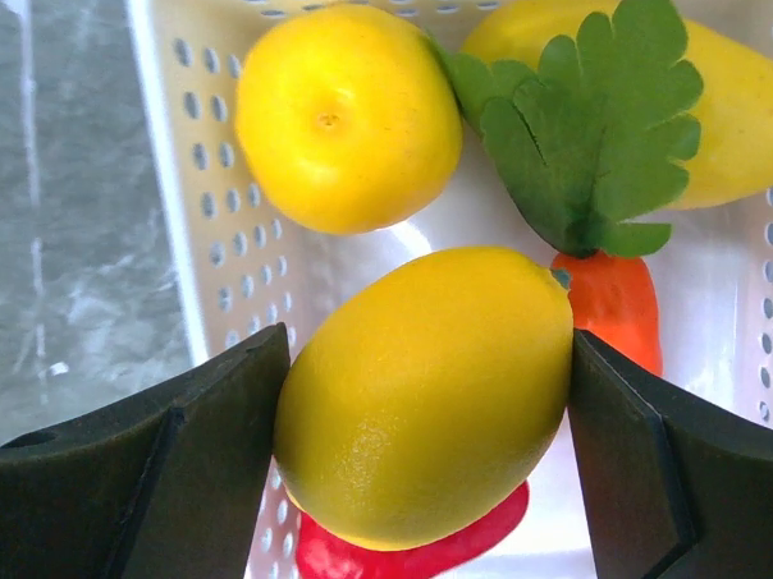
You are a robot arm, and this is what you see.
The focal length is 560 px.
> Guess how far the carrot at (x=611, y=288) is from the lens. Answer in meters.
0.195 m
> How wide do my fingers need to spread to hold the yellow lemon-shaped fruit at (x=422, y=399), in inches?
3.1 in
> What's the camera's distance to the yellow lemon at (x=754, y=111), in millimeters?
163 mm
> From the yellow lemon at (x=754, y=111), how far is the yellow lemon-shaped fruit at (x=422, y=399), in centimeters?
13.0 cm
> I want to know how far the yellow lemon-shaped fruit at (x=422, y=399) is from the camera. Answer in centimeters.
11.5 cm
